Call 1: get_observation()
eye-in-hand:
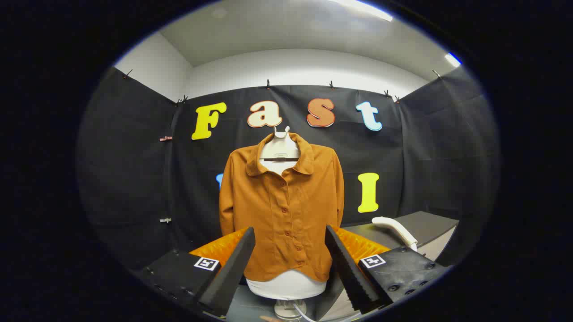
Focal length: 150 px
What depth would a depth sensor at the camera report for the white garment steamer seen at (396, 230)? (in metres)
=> 0.377 m
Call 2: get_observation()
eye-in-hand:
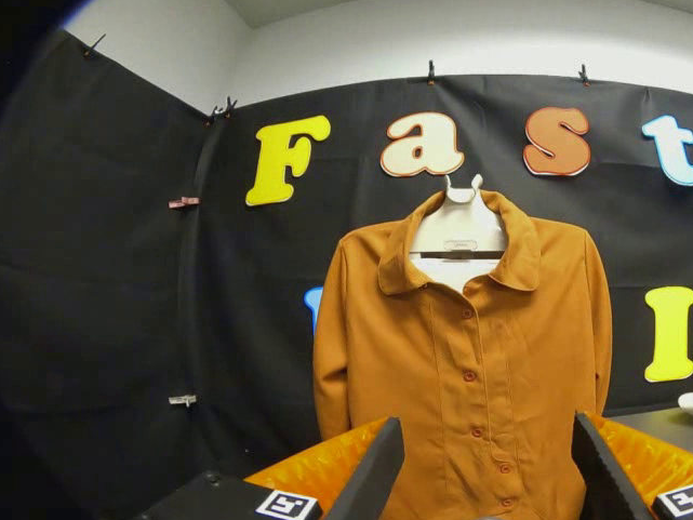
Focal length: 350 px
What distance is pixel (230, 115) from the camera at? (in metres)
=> 1.258 m
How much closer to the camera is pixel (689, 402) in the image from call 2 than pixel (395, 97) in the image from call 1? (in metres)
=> 0.663 m
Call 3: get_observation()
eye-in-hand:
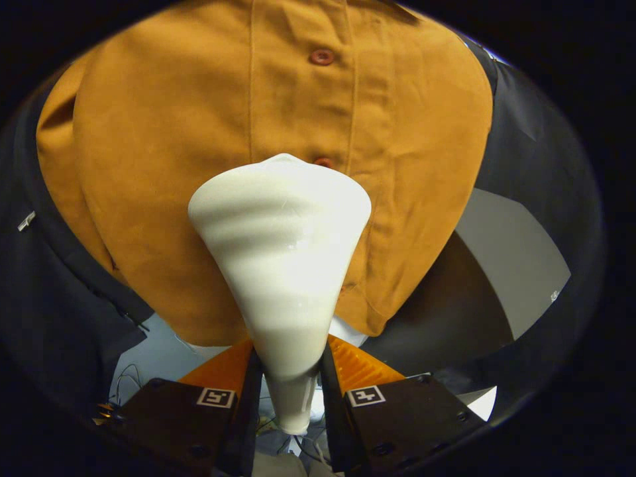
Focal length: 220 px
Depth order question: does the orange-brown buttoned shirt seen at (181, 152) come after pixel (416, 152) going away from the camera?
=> no
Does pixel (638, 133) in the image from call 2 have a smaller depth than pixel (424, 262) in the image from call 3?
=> no
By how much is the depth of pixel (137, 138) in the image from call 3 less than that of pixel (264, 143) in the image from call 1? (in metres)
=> 0.433 m
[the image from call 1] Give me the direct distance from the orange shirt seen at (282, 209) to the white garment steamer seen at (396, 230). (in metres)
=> 0.431 m
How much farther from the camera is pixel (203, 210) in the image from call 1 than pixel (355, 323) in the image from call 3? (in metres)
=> 0.561 m
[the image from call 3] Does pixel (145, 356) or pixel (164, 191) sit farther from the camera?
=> pixel (145, 356)
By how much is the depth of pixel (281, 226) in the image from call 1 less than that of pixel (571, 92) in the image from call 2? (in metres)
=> 0.373 m
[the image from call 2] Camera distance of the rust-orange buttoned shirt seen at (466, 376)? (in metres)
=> 0.437 m
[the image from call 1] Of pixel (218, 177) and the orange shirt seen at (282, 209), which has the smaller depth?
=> the orange shirt seen at (282, 209)
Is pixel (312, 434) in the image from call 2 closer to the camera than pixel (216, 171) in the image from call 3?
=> no
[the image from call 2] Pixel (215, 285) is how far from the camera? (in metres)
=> 1.132 m
